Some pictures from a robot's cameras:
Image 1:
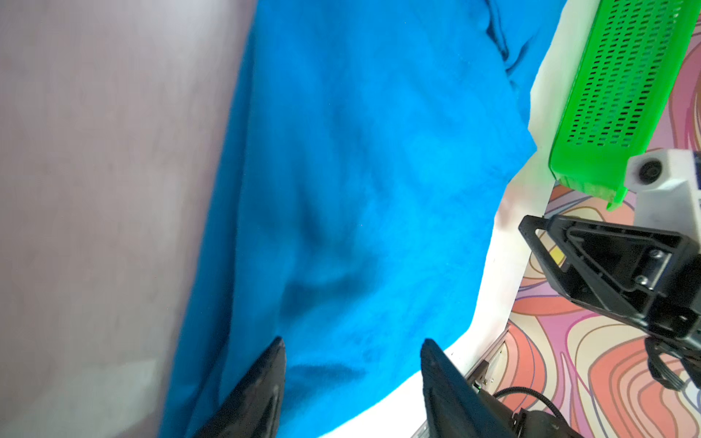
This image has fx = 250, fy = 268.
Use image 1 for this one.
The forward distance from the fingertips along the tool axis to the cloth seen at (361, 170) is 2.8 centimetres.
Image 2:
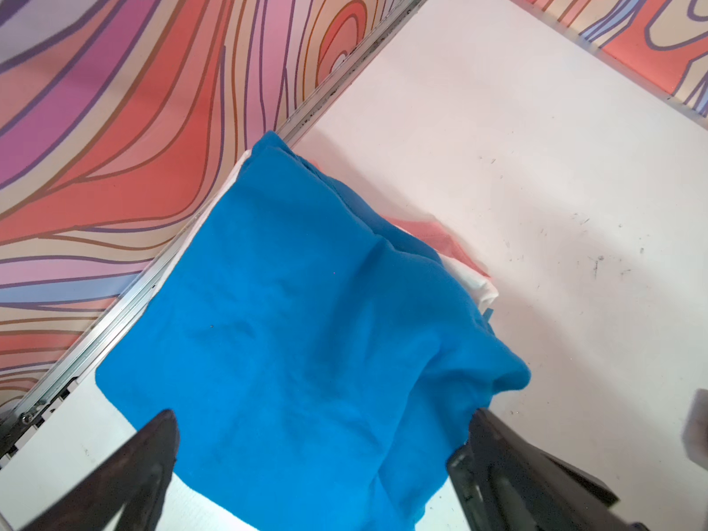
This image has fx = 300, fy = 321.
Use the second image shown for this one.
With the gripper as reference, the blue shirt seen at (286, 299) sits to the left.
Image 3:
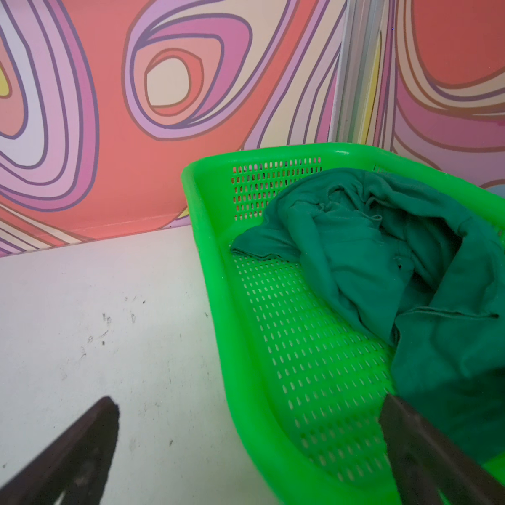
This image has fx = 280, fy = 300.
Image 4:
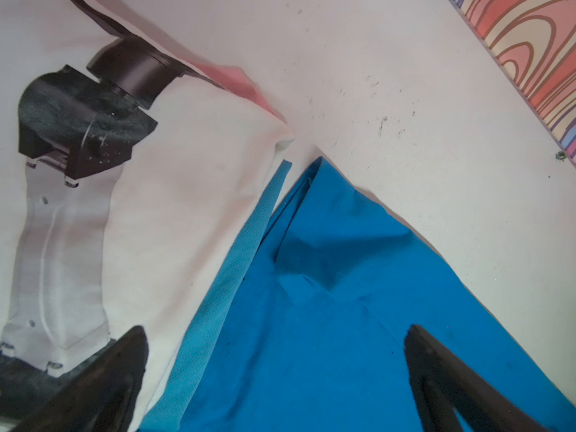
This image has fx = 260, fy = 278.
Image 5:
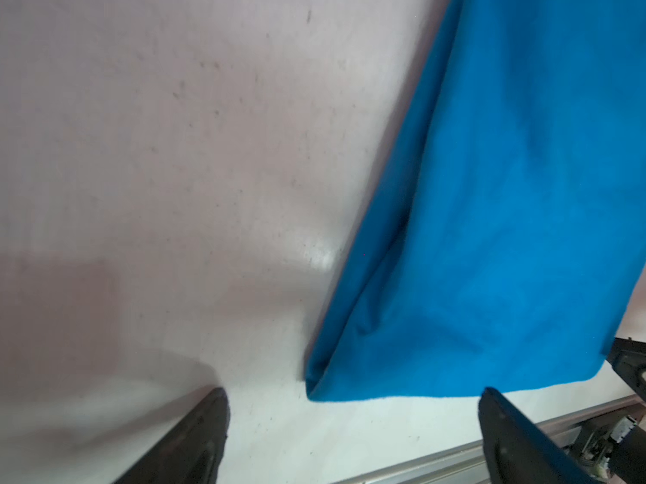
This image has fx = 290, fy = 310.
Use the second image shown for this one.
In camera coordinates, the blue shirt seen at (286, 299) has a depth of 21.1 centimetres.
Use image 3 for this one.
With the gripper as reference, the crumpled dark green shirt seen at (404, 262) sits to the right.
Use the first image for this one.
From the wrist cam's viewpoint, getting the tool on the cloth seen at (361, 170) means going up.
